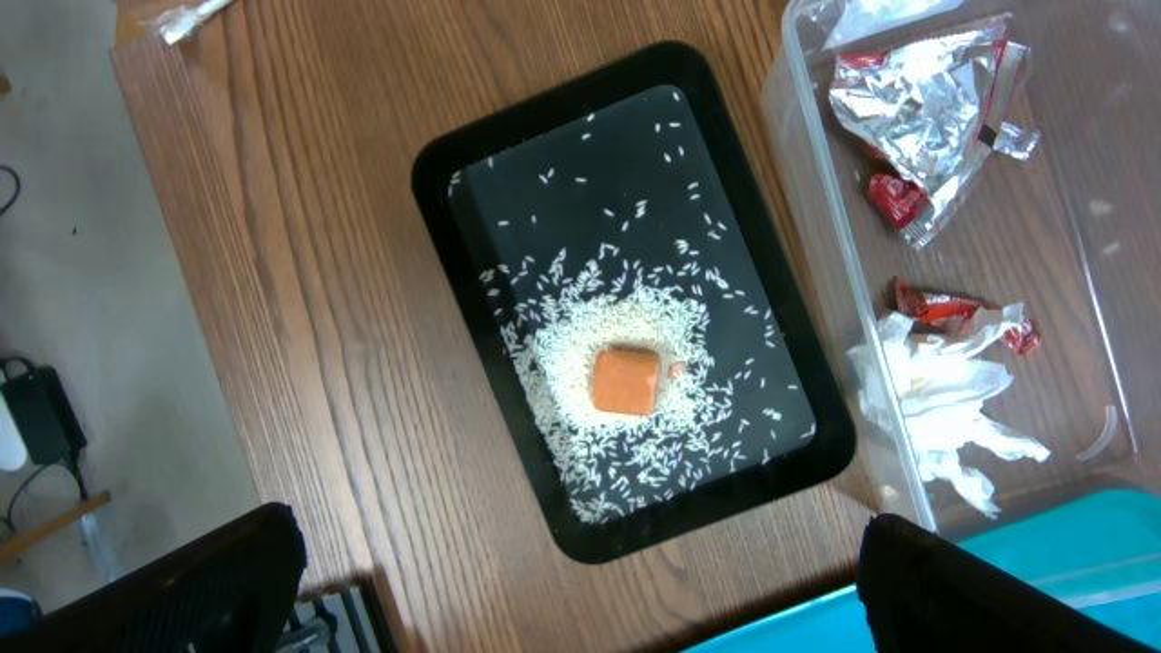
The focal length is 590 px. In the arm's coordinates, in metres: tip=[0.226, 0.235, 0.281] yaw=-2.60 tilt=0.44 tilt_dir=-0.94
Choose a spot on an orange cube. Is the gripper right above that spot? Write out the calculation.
Orange cube: at (626, 372)
Going straight down, the gripper lands at: (599, 377)
Error right in the picture ~ 0.016 m
Error up in the picture ~ 0.003 m
Picture right, in the arm's axes = (cos(yaw), sin(yaw)) = (cos(-2.60), sin(-2.60)) = (-0.857, -0.516)
Picture up, in the arm's axes = (-sin(yaw), cos(yaw)) = (0.516, -0.857)
Move = error right * picture right + error up * picture up = 0.016 * (-0.857, -0.516) + 0.003 * (0.516, -0.857) = (-0.012, -0.011) m
Goal = tip + move = (0.226, 0.235) + (-0.012, -0.011) = (0.214, 0.224) m
Length of the move = sqrt((-0.012)**2 + (-0.011)**2) = 0.016 m
Lined up (within 0.02 m)? 0.016 < 0.02, so yes
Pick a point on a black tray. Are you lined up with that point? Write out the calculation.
Black tray: at (672, 66)
Going straight down, the gripper lands at: (599, 377)
Error right in the picture ~ 0.044 m
Error up in the picture ~ 0.193 m
Picture right, in the arm's axes = (cos(yaw), sin(yaw)) = (cos(-2.60), sin(-2.60)) = (-0.857, -0.516)
Picture up, in the arm's axes = (-sin(yaw), cos(yaw)) = (0.516, -0.857)
Move = error right * picture right + error up * picture up = 0.044 * (-0.857, -0.516) + 0.193 * (0.516, -0.857) = (0.062, -0.188) m
Goal = tip + move = (0.226, 0.235) + (0.062, -0.188) = (0.288, 0.047) m
Length of the move = sqrt(0.062**2 + (-0.188)**2) = 0.198 m
Lined up (within 0.02 m)? 0.198 >= 0.02, so no
